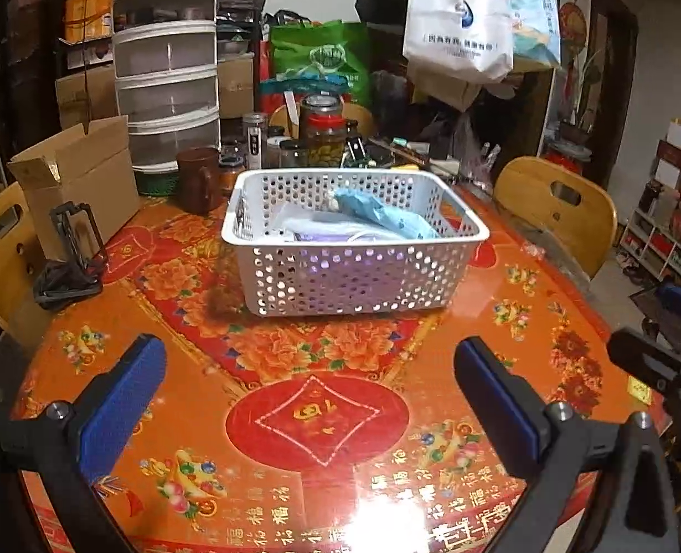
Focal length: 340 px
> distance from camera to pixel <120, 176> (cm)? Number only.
51.5
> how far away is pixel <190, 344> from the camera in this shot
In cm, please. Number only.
37.2
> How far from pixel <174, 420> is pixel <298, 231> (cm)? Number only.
26.7
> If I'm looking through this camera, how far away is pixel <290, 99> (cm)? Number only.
108.2
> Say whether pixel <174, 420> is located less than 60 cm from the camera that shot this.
Yes.
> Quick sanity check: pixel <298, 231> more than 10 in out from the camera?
Yes.
